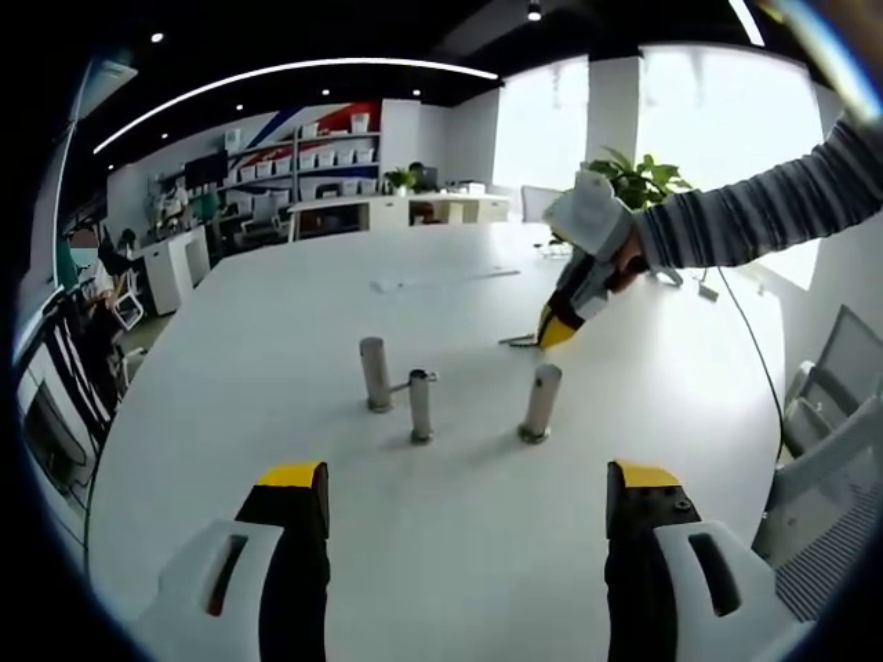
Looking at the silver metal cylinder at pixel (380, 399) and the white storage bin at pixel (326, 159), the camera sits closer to the silver metal cylinder.
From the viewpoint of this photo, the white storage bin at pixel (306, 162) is three thousand five hundred eighty-five millimetres away.
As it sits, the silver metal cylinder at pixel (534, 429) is sixty-four millimetres tall.
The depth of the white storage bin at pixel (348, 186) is four thousand eighty-nine millimetres.
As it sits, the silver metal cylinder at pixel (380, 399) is sixty-four millimetres tall.
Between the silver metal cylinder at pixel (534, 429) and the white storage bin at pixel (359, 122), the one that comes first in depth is the silver metal cylinder.
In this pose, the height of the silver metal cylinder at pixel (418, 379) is sixty-three millimetres.
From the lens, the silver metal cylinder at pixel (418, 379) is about one hundred eighty-seven millimetres away.
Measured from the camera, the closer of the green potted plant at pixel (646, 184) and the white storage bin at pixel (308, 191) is the green potted plant.
